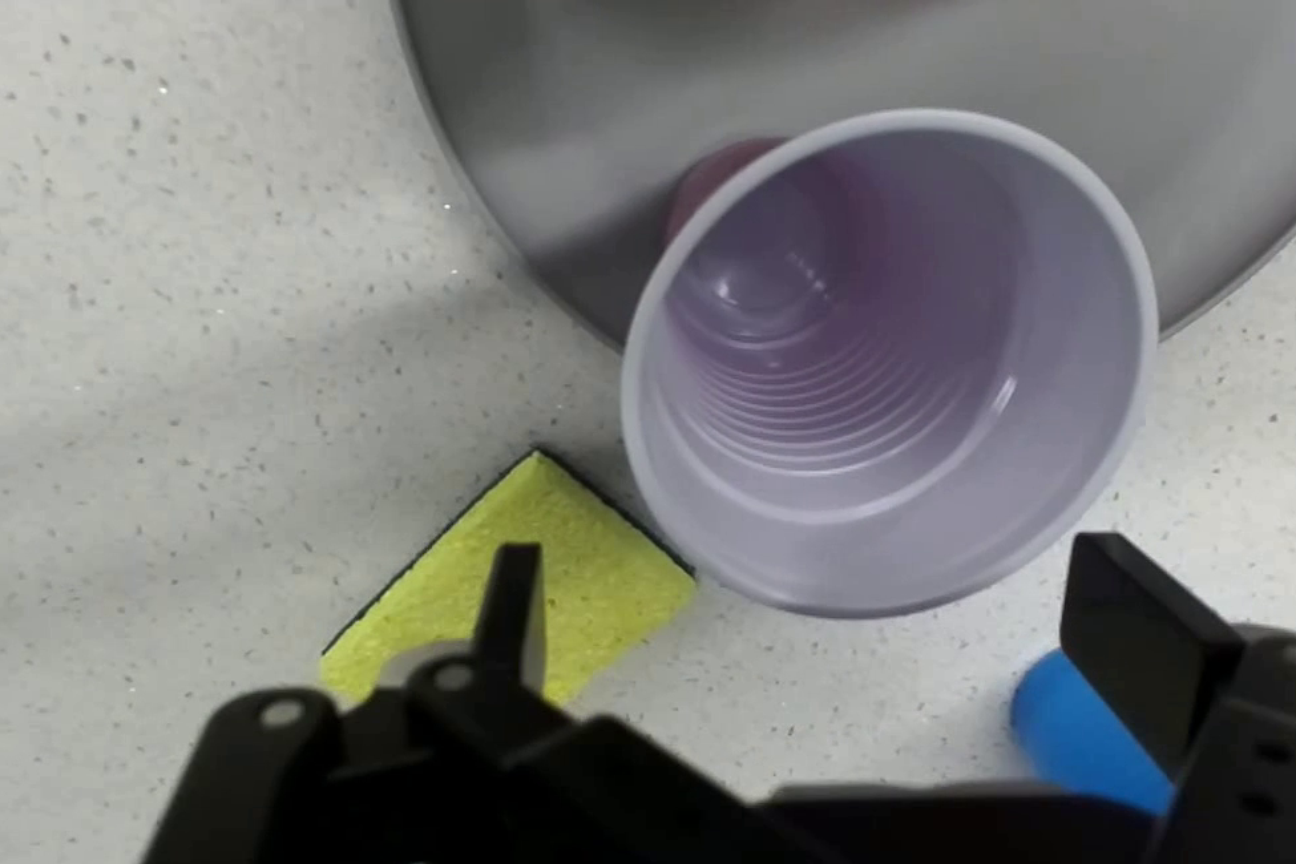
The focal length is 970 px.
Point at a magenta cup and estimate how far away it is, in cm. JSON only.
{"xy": [895, 340], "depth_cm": 24.9}
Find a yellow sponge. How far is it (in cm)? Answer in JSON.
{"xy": [617, 586], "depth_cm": 30.5}
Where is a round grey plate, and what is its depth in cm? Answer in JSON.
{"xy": [1219, 101], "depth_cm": 25.9}
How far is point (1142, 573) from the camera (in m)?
0.14
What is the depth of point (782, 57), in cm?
25.3
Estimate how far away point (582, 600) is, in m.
0.31
